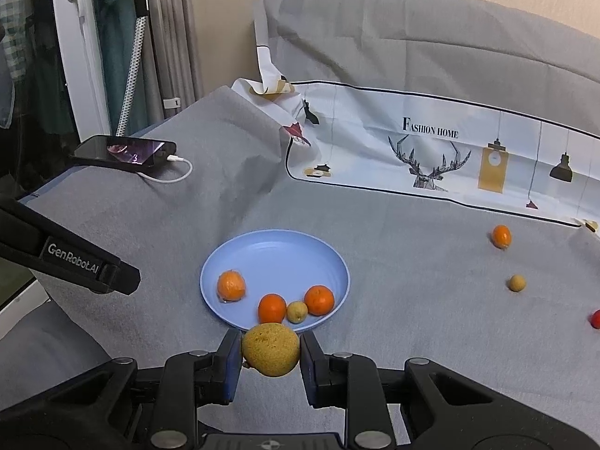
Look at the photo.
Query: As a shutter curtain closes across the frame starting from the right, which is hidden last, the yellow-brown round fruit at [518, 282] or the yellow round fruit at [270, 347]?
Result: The yellow round fruit.
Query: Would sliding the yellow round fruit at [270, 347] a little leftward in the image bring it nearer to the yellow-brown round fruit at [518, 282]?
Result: No.
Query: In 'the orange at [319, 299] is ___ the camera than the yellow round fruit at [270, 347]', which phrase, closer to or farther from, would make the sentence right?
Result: Farther from.
